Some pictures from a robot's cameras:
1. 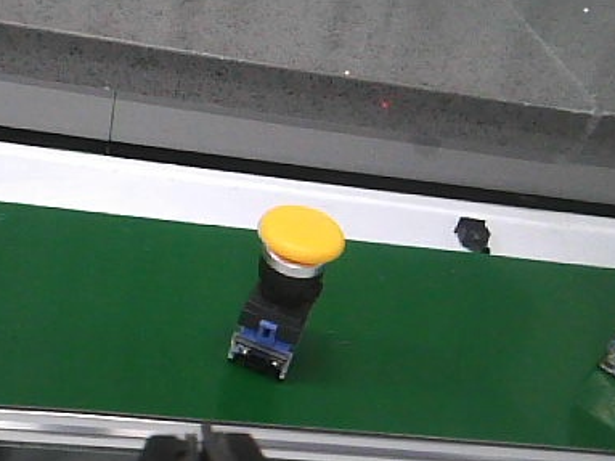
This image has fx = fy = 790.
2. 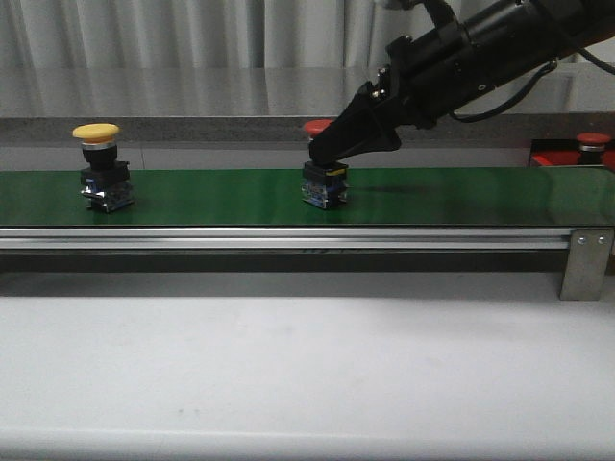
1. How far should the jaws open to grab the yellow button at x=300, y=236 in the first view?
about 37 millimetres
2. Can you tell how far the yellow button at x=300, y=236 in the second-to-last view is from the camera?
about 333 millimetres
